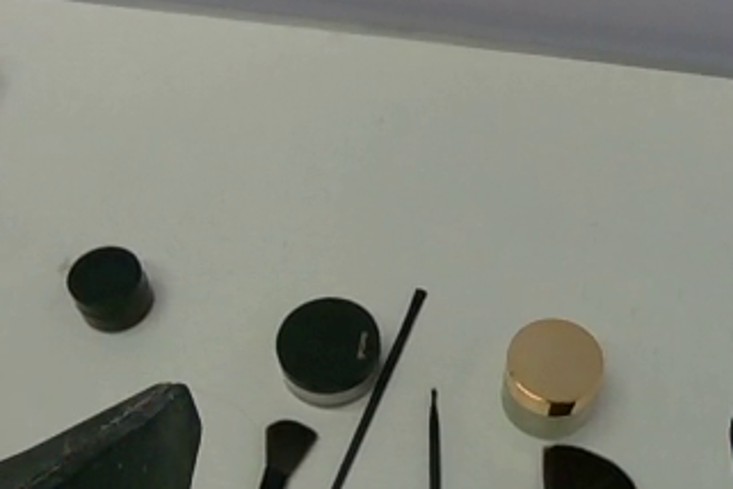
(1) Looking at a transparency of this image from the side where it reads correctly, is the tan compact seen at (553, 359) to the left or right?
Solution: right
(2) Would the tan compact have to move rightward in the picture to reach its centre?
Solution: no
